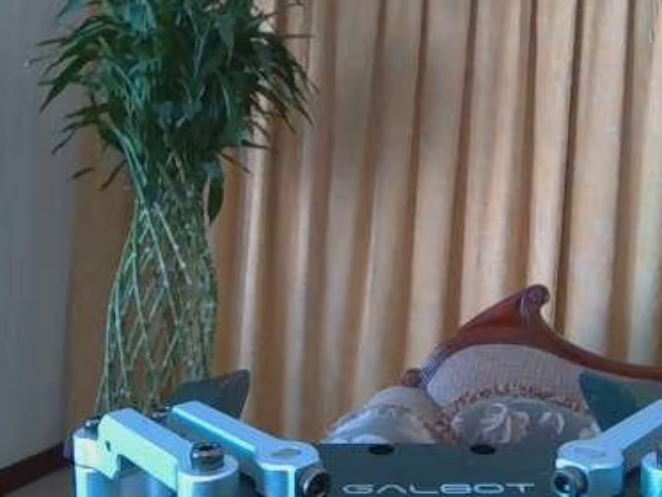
Measure how far pixel <31, 157> and pixel <73, 41> are from each other. Answer in feet.
2.8

Measure how far pixel <275, 261> and pixel <258, 407> are from each other. Answer in feet.
1.7

Measure how far pixel <572, 419> and pixel <318, 307> are from each other. Answer in feet.
3.9

between pixel <572, 419> and pixel <31, 157> which is further from camera
pixel <31, 157>

What's the camera depth reading for pixel <31, 71> in feet?
8.3

Distance of pixel <318, 307> from the lens in feet?
8.5

Report the depth value at pixel <73, 41>. Answer in feet.
6.1

For this image, is pixel <275, 261> less than 10 ft away from the camera?
Yep.

